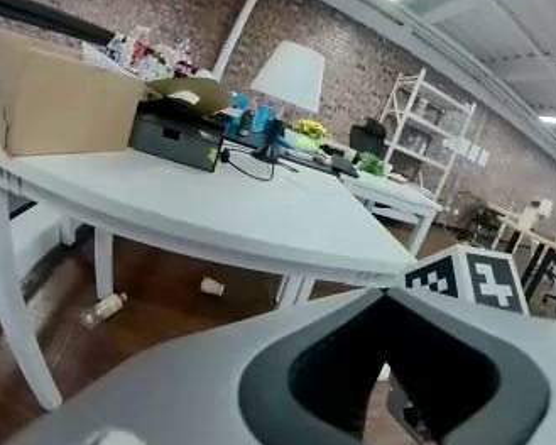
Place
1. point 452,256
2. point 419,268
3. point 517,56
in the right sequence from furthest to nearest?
point 517,56
point 419,268
point 452,256

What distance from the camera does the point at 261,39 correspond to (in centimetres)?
272.2

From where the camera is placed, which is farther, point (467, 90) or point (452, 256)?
point (467, 90)

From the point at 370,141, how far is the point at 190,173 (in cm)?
236.7

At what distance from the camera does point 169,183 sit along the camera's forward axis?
434 millimetres

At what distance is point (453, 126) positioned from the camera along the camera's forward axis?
314.2 centimetres

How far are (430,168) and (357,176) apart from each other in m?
3.11

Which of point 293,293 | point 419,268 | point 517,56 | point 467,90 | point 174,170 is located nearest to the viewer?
point 419,268

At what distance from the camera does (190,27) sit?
104.49 inches

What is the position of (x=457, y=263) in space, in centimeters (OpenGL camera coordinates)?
(12.8, -3.7, -16.1)

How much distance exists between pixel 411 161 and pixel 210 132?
3.60 metres

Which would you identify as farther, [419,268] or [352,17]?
[352,17]

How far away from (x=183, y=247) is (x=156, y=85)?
0.31m

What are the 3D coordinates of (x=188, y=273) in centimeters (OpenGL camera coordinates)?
(-47.5, -26.9, -144.4)

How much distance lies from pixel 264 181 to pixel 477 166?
4560 mm

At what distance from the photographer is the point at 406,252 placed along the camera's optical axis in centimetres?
46.5

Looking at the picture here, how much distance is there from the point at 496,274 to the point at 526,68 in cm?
406.2

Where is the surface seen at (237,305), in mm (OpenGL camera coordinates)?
(-208, -404, -1334)

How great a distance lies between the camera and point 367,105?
3.06 metres

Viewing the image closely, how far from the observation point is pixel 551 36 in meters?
1.24

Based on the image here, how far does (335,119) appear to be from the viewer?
10.305ft

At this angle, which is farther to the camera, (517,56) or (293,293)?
(517,56)

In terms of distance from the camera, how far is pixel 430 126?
255.8 cm
